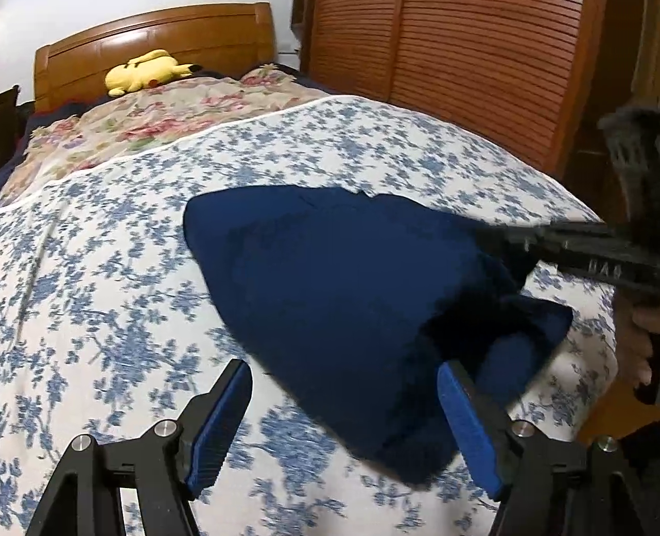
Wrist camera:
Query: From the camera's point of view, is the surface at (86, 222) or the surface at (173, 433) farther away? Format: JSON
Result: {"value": "surface at (86, 222)"}
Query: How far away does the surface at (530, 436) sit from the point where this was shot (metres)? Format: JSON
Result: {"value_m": 0.062}
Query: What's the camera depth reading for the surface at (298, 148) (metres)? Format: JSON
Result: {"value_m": 0.604}
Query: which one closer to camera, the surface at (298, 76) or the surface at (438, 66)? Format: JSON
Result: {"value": "surface at (438, 66)"}
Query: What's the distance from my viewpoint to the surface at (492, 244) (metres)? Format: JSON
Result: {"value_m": 0.212}
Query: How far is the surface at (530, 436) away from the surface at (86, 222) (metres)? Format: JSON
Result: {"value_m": 0.567}
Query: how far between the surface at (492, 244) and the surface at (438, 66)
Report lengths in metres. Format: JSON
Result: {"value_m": 0.887}
